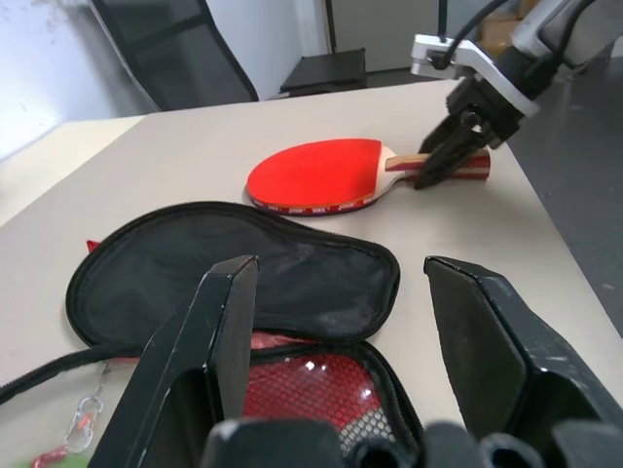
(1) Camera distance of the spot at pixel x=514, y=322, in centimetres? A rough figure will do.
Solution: 7
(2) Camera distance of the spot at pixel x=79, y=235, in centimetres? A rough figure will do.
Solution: 41
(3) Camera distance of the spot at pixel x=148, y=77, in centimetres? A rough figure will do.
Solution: 98
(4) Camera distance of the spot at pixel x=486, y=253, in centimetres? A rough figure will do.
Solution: 29
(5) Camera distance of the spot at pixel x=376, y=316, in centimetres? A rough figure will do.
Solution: 24
